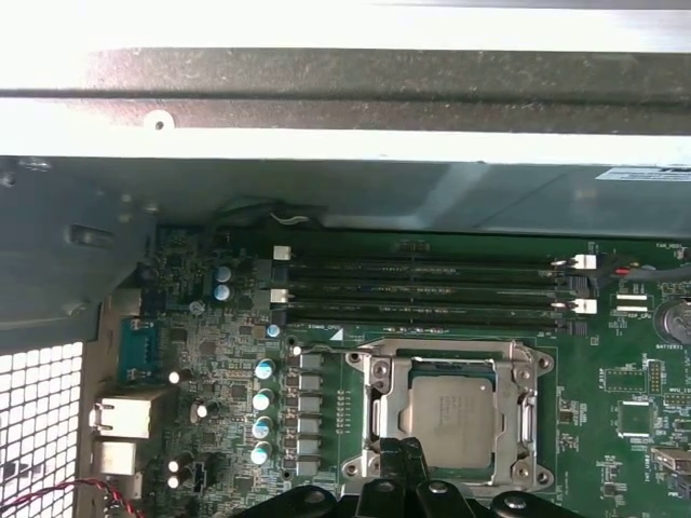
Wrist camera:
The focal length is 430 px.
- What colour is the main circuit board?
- Green
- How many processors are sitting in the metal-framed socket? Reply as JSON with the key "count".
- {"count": 1}
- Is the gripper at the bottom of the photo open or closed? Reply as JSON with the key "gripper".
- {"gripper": "closed"}
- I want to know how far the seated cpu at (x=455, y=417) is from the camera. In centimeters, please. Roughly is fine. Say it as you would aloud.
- twenty centimetres
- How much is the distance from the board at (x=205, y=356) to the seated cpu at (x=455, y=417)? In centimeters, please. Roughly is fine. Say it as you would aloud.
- thirteen centimetres
